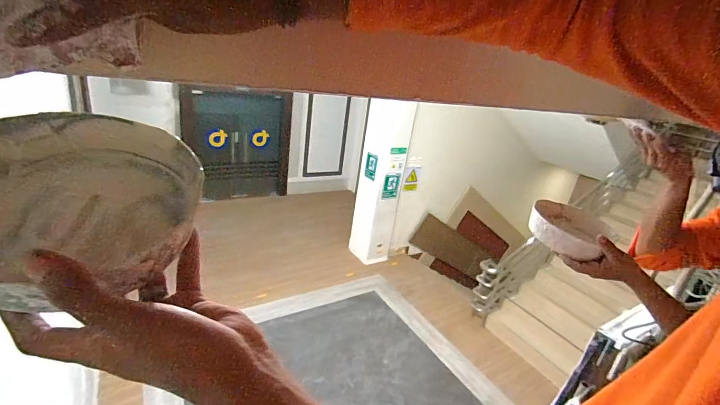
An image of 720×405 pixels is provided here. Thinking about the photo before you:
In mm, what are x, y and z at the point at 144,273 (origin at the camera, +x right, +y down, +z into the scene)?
(-162, 53, 265)

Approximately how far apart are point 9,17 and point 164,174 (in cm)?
15.0

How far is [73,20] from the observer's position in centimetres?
21.5

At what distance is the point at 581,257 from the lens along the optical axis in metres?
0.712

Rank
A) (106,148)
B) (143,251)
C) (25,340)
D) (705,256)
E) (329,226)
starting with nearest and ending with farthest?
(25,340)
(143,251)
(106,148)
(705,256)
(329,226)

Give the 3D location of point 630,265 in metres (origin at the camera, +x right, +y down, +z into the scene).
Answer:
(0.524, 0.123, 0.684)

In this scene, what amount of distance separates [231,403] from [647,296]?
797mm

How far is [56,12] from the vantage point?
0.690ft

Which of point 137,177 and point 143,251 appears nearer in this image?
point 143,251

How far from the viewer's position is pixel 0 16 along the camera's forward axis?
20.5 cm

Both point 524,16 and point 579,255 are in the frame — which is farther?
point 579,255

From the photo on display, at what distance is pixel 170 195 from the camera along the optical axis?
31.7 cm

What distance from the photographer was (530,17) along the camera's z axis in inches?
11.17

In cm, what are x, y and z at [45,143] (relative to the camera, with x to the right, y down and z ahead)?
(-25.8, -4.8, 29.0)

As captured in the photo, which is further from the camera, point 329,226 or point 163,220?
point 329,226

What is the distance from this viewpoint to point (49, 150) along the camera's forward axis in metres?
0.290

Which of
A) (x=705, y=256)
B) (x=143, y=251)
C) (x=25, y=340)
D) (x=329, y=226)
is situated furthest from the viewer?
(x=329, y=226)

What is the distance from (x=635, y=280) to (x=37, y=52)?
2.983ft

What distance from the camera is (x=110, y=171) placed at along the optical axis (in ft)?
1.022

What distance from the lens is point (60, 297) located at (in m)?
0.187

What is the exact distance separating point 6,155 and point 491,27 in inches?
15.65

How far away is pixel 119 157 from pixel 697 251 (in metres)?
0.972

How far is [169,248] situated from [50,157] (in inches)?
4.89
